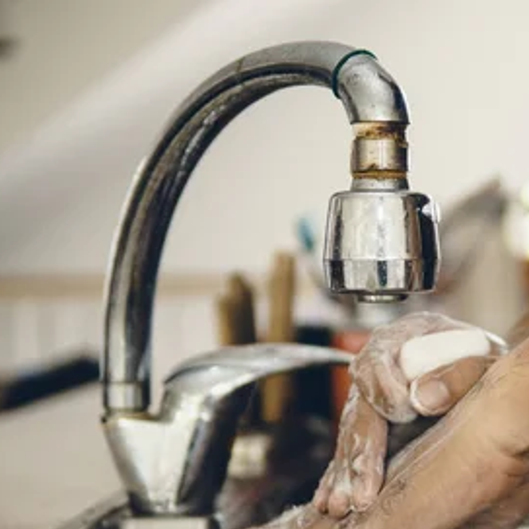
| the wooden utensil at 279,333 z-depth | 1547 mm |
